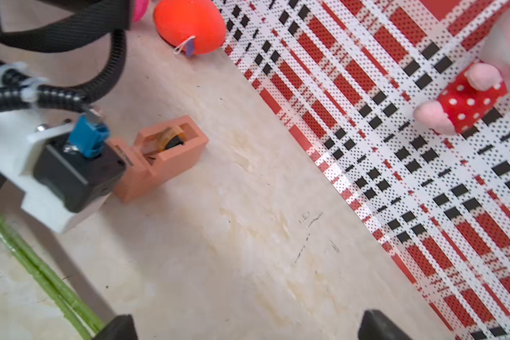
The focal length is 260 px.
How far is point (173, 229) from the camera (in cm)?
31.0
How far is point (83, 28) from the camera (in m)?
0.131
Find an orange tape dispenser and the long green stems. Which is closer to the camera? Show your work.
Orange tape dispenser: at (165, 157), depth ≈ 29.1 cm
Long green stems: at (49, 281), depth ≈ 19.3 cm
Comparison: 19.3 < 29.1
Closer to the camera: long green stems
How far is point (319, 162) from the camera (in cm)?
61.9
